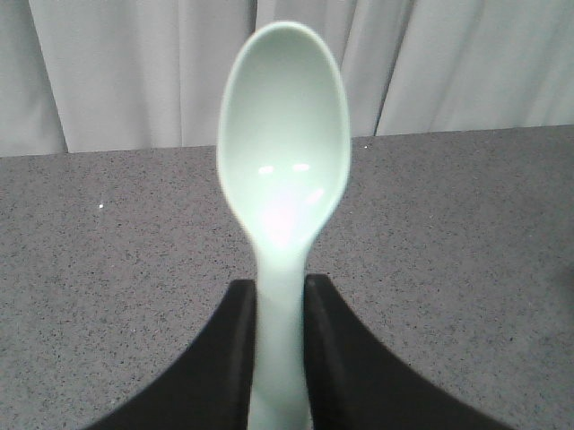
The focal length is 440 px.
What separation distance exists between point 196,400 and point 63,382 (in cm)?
43.6

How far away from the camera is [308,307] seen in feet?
0.346

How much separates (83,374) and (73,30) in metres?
0.405

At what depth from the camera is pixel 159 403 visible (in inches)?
2.56

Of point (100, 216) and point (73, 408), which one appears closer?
point (73, 408)

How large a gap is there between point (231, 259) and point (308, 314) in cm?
45.7

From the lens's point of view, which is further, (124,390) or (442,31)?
(442,31)

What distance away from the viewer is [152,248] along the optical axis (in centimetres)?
55.8

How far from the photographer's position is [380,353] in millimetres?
81

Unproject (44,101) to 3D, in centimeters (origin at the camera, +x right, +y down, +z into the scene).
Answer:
(-32.0, -13.1, 62.4)

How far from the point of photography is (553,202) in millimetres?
678

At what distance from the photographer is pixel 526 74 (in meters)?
0.763

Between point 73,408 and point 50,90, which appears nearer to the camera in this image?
point 73,408

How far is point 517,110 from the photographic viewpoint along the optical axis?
0.813 m

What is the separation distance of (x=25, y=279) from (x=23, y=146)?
0.239 metres

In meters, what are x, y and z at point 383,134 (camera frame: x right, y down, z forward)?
(0.189, -0.107, 0.779)

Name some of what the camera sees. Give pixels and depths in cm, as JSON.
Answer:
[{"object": "mint spoon", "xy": [282, 160], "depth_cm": 14.3}]

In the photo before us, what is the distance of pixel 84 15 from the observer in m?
0.551
